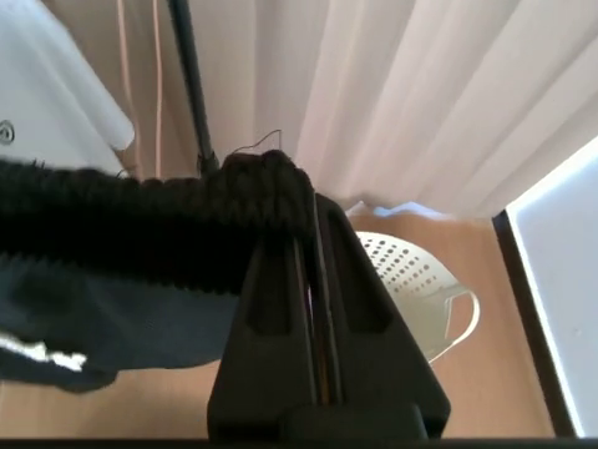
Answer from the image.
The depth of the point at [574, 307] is 4.0 ft.
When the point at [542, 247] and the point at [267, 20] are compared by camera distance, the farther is the point at [542, 247].
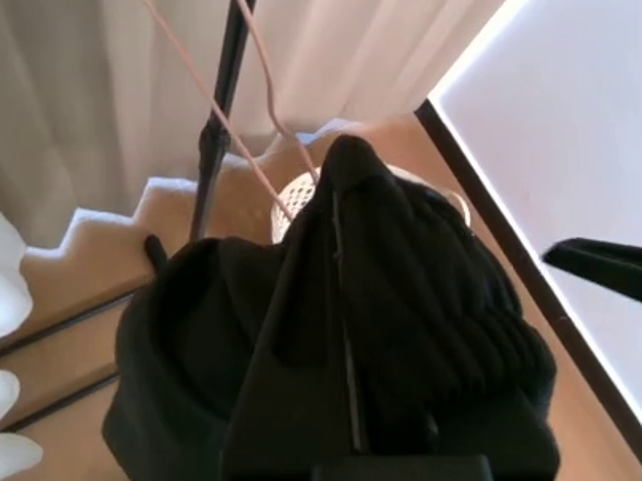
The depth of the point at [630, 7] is 3.5 ft.
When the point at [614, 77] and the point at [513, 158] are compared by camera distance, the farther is the point at [513, 158].
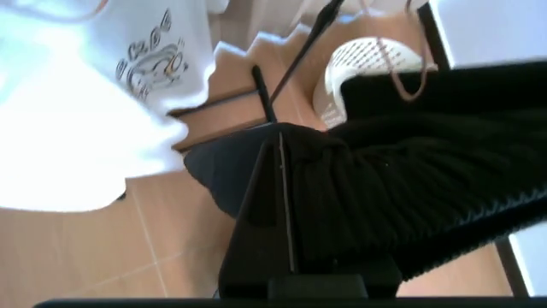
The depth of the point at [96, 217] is 3.9 ft.
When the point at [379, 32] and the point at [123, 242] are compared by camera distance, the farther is the point at [379, 32].
